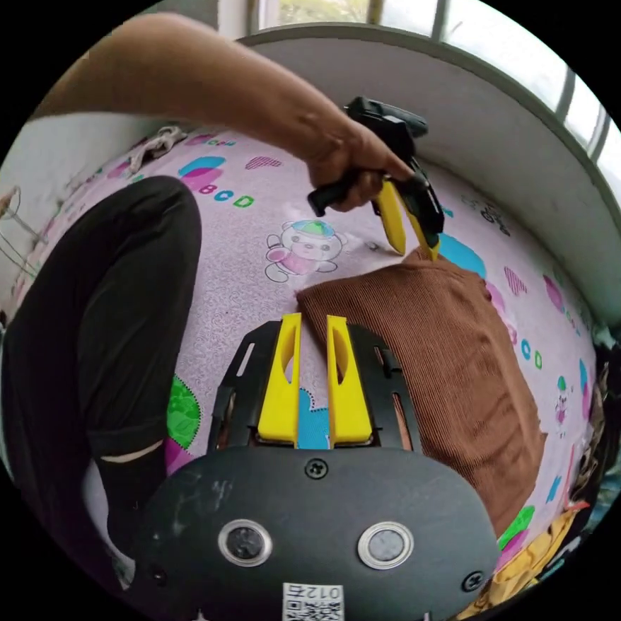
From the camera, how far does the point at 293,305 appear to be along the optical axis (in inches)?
9.91

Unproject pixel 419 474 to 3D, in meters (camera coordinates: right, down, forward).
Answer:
(0.030, 0.046, 0.038)

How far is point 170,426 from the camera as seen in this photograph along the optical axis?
7.16 inches

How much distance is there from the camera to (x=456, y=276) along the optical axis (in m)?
0.269

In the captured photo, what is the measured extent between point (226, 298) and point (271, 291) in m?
0.061

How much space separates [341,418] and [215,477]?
0.045 metres

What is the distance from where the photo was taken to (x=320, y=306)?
23.9 centimetres

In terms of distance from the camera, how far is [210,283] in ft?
0.845

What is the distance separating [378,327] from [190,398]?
9.35 inches

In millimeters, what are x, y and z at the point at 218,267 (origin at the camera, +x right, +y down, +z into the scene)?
(-135, -63, 270)

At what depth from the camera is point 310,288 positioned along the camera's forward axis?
24.8 centimetres

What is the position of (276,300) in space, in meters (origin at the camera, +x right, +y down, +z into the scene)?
(-0.044, -0.012, 0.253)

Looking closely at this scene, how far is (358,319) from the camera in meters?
0.231

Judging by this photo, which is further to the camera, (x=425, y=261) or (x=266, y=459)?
(x=425, y=261)

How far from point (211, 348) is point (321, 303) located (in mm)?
146

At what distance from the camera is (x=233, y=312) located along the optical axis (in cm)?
24.3

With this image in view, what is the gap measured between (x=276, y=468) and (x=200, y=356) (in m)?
0.217

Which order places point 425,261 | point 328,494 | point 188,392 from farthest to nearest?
point 425,261
point 188,392
point 328,494

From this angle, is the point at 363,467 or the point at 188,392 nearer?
the point at 363,467

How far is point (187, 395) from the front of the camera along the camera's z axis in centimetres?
20.0

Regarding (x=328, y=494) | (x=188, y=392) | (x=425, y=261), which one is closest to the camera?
(x=328, y=494)

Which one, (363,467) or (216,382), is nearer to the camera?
(363,467)
